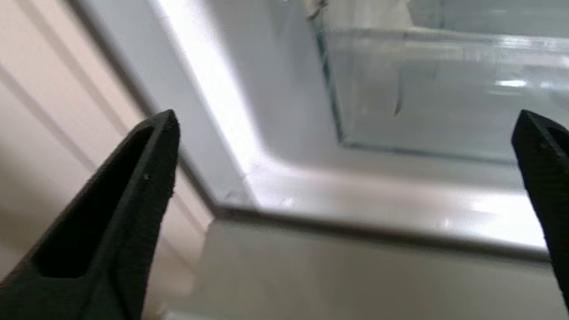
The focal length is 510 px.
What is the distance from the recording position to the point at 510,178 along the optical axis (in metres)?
0.227

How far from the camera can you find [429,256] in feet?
0.867

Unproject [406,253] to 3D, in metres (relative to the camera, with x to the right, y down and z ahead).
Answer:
(0.064, 0.049, 0.268)

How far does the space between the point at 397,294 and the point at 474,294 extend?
3.8 cm

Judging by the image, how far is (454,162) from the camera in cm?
23.4

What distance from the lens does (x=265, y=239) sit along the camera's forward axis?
284mm

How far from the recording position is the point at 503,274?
0.253m

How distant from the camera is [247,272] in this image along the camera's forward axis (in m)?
0.279

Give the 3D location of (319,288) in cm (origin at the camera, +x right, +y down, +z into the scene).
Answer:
(1.8, 6.7, 26.9)

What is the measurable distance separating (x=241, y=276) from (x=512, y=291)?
13.9 centimetres

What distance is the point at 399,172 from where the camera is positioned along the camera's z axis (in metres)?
0.242

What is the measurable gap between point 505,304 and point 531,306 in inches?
0.47

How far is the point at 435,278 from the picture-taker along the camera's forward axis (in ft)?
0.850

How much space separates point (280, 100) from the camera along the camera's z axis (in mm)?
236

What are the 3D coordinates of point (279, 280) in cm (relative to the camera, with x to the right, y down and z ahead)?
(-0.2, 6.3, 27.4)
